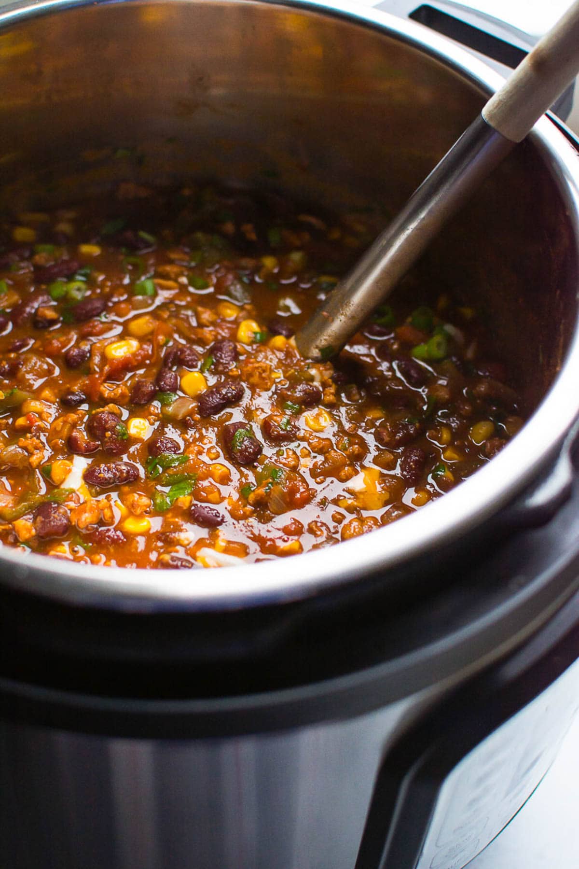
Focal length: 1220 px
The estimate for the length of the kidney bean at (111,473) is 0.7 inches.
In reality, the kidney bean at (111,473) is 0.3 inches wide.
